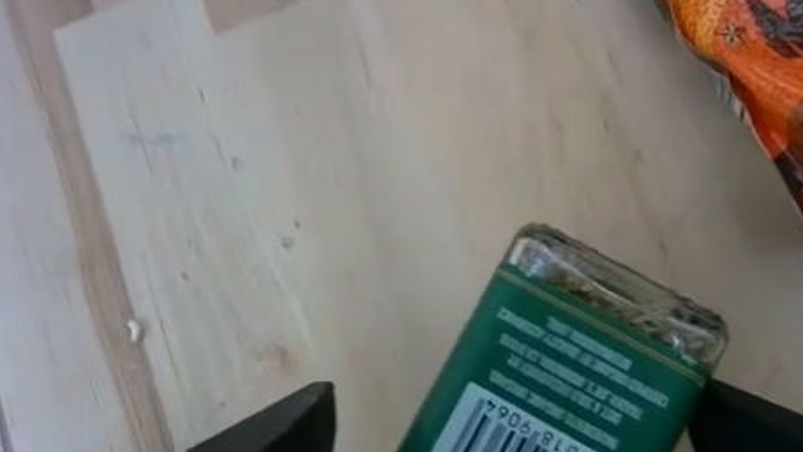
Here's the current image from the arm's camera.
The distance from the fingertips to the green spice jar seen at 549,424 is 0.015 meters.
